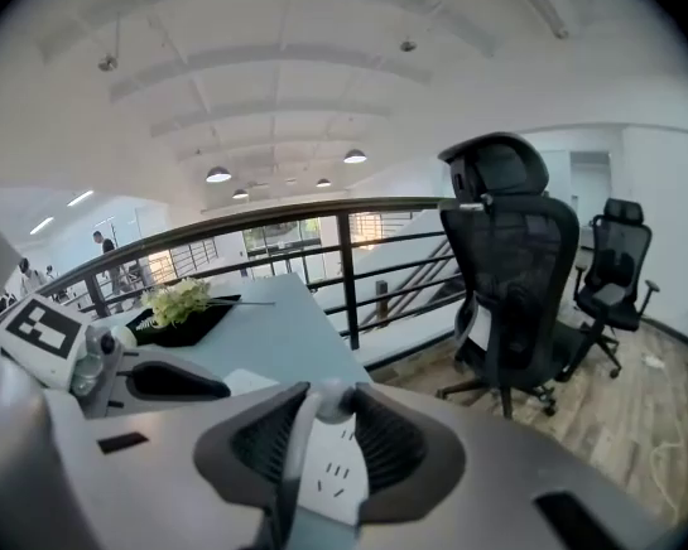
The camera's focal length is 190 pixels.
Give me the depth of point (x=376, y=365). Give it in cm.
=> 115.5 centimetres
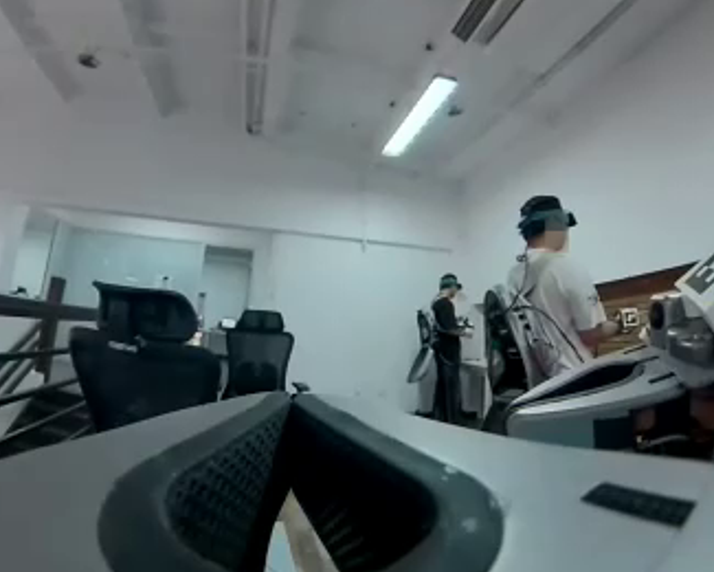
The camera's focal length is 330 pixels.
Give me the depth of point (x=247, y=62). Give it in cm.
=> 254.8 centimetres
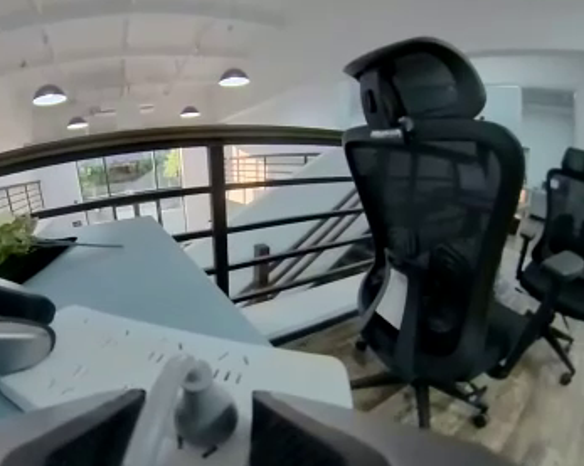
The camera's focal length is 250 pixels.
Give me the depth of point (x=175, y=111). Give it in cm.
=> 555.9 centimetres
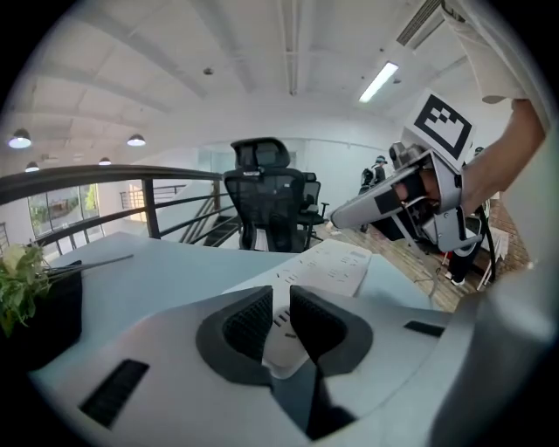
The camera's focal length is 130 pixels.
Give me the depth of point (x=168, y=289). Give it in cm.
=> 13.2 centimetres
